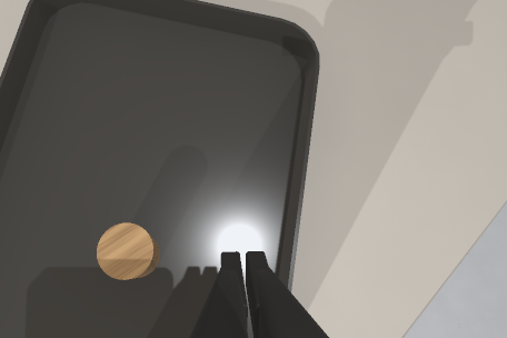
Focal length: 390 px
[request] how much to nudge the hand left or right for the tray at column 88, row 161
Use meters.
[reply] 0.086 metres left
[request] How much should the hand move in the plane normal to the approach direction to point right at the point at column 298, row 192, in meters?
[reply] 0.036 metres right; 0.010 metres up
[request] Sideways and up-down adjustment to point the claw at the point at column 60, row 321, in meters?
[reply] 0.093 metres left; 0.055 metres down
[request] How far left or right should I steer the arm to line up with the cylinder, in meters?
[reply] 0.050 metres left
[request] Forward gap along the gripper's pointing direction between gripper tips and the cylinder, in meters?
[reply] 0.023 metres
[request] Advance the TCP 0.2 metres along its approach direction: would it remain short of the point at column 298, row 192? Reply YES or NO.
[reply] NO
